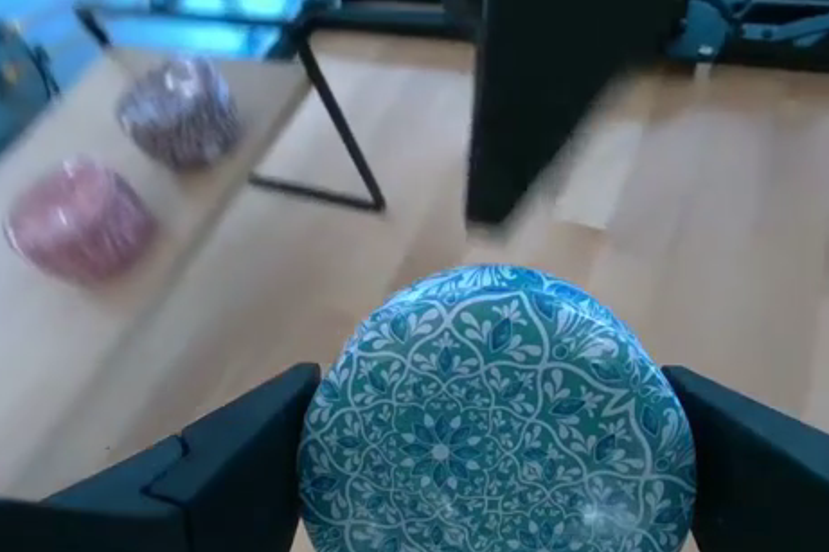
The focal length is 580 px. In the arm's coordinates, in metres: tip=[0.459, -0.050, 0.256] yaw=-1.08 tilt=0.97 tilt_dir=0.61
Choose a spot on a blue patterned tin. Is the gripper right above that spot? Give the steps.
Blue patterned tin: pixel (497, 436)
Going straight down, the gripper lands at: (485, 391)
Offset right in the image: about 0.003 m
Offset up in the image: about -0.016 m
Image right, in the arm's axes = (cos(yaw), sin(yaw)) = (cos(-1.08), sin(-1.08)) = (0.471, -0.882)
Image up, in the arm's axes = (-sin(yaw), cos(yaw)) = (0.882, 0.471)
Move = offset right * image right + offset up * image up = 0.003 * (0.471, -0.882) + (-0.016) * (0.882, 0.471) = (-0.013, -0.010) m
New position = tip + move = (0.459, -0.050) + (-0.013, -0.010) = (0.446, -0.060) m
Distance to move = sqrt((-0.013)^2 + (-0.010)^2) = 0.016 m
Lined up (within 0.02 m)? 0.016 < 0.02, so yes
